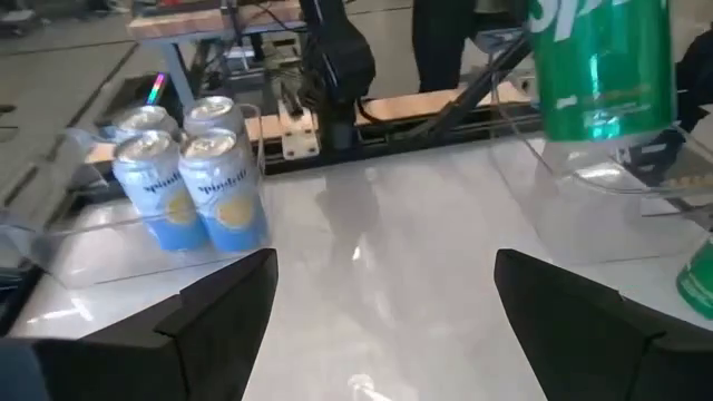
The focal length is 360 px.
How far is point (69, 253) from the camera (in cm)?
41.6
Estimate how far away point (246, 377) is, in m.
0.087
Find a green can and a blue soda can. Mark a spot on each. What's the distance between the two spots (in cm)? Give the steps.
Green can: at (599, 39), depth ≈ 17.9 cm
Blue soda can: at (147, 174), depth ≈ 33.6 cm
Offset in the image plane ≈ 32.3 cm
Depth offset = 33.6 - 17.9 = 15.7 cm
Straight-line distance = sqrt(offset in the image plane^2 + depth offset^2) = sqrt(32.3^2 + 15.7^2) = 35.9 cm
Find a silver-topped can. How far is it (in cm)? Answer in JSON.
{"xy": [142, 118], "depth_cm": 39.1}
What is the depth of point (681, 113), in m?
0.593
